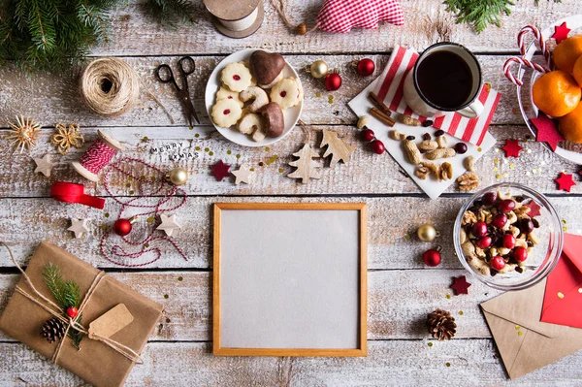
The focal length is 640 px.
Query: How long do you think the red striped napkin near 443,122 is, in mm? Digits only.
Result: 164
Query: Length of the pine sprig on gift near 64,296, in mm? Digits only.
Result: 122
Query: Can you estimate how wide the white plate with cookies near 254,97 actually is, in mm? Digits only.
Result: 131
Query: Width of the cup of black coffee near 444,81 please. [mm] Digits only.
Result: 90
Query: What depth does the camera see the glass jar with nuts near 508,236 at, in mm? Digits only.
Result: 838
